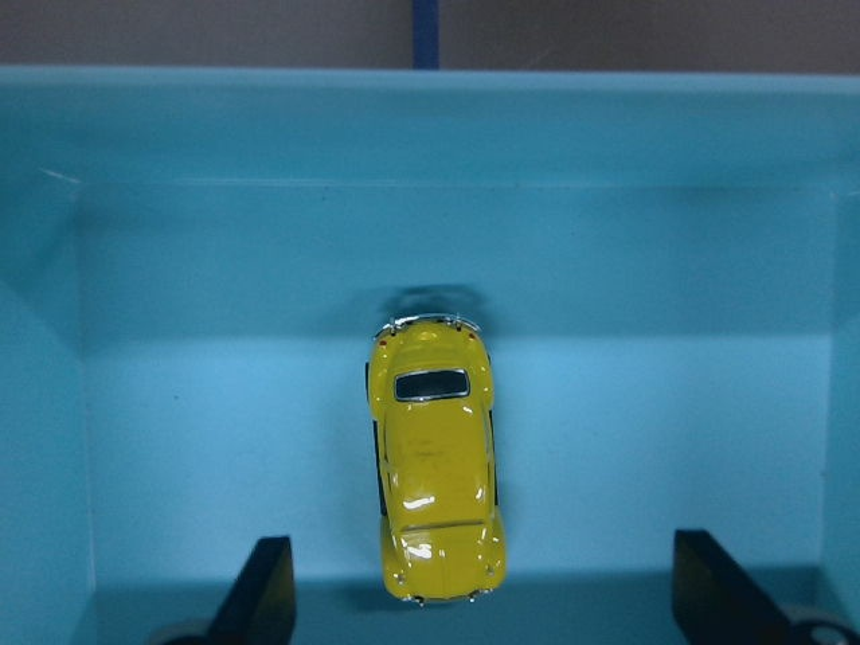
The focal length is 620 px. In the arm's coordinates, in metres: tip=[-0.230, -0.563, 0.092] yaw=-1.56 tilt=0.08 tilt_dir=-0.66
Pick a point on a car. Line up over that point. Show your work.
Car: at (432, 496)
Spot straight below the gripper: (462, 490)
Gap right in the picture ≈ -0.011 m
Gap up in the picture ≈ -0.002 m
Picture right, in the arm's axes = (cos(yaw), sin(yaw)) = (cos(-1.56), sin(-1.56)) = (0.011, -1.000)
Picture up, in the arm's axes = (-sin(yaw), cos(yaw)) = (1.000, 0.011)
Move = gap right * picture right + gap up * picture up = -0.011 * (0.011, -1.000) + (-0.002) * (1.000, 0.011) = (-0.002, 0.011) m
Target = tip + move = (-0.230, -0.563) + (-0.002, 0.011) = (-0.232, -0.552) m
Distance to move = sqrt((-0.002)^2 + 0.011^2) = 0.011 m
Already lined up (within 0.02 m)? 0.011 < 0.02, so yes
